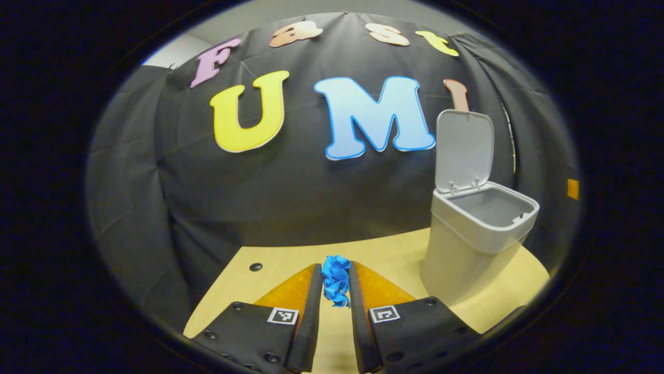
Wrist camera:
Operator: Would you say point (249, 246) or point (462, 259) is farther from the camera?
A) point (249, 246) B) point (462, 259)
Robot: A
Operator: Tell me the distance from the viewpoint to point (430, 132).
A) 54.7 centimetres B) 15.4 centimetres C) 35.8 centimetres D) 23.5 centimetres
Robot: A
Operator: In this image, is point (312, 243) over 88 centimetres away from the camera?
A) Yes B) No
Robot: B
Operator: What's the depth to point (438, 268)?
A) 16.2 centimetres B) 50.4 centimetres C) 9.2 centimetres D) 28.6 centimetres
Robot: D
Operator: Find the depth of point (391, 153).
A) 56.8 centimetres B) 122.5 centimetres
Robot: A
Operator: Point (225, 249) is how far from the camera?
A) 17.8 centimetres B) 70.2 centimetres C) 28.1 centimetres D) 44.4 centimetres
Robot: B
